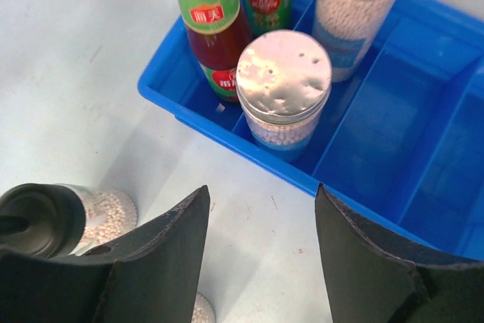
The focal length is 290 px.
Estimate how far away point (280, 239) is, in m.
0.307
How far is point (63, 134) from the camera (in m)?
0.341
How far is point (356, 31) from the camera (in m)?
0.228
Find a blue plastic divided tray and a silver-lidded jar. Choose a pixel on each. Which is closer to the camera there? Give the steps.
Blue plastic divided tray: pixel (427, 149), depth ≈ 27.0 cm
Silver-lidded jar: pixel (284, 64), depth ≈ 17.1 cm
Depths: 17.1 < 27.0
Answer: silver-lidded jar
